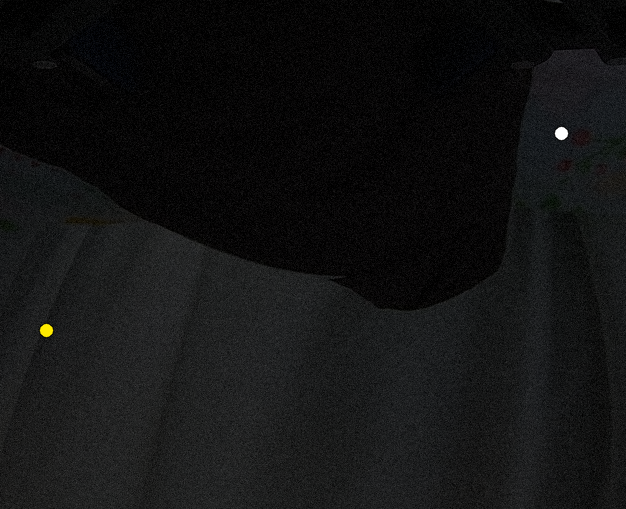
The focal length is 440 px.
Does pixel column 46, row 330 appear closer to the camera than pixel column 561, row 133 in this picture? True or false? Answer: False
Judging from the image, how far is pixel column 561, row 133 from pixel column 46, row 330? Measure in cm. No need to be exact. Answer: Just about 50 cm.
